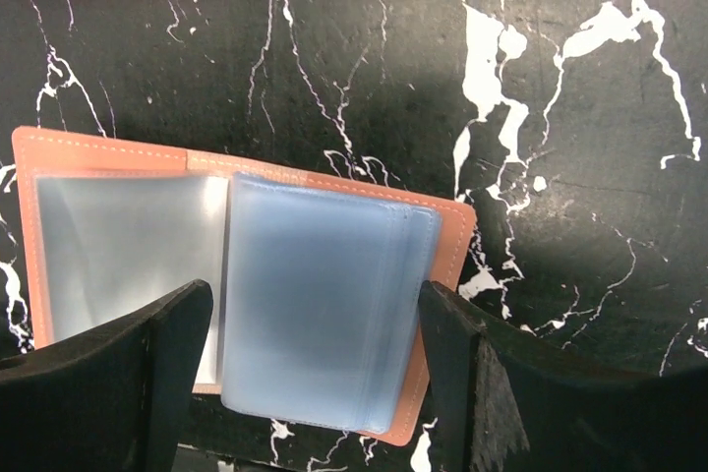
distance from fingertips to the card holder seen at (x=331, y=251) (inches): 0.6
